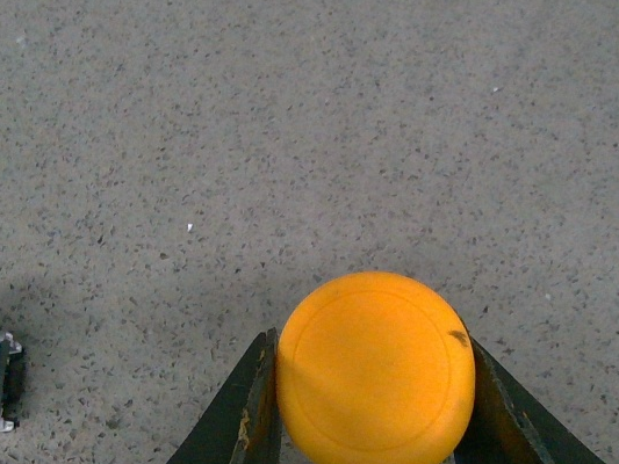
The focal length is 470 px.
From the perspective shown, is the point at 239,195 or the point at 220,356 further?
the point at 239,195

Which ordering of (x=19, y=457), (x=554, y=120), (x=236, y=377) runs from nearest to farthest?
(x=236, y=377)
(x=19, y=457)
(x=554, y=120)

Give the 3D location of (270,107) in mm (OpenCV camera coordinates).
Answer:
(-19, -61, 230)

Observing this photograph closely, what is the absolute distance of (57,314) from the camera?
0.170 meters

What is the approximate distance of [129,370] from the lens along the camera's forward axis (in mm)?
161

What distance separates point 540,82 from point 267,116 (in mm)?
150

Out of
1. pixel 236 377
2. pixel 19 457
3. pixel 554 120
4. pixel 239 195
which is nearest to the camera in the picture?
pixel 236 377

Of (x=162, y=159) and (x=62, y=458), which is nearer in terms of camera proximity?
(x=62, y=458)

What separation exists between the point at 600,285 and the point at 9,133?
26.7 cm

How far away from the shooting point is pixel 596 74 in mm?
257

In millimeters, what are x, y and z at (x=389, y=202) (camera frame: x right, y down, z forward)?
(36, -13, 206)

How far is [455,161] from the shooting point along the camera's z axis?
0.220 meters

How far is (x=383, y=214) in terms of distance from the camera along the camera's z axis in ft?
0.664

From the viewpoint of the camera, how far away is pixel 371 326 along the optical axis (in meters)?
0.085

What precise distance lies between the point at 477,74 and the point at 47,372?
0.245 metres

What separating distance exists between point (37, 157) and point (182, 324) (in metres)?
0.106

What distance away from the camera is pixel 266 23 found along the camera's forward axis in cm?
26.3

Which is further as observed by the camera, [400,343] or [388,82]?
[388,82]

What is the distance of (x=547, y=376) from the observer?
168mm

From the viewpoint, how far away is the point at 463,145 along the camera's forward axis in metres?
0.225

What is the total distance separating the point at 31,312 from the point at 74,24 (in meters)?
0.166

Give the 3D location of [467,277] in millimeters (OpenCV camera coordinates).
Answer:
(65, 19, 189)

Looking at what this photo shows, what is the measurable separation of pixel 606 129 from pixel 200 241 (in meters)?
0.209
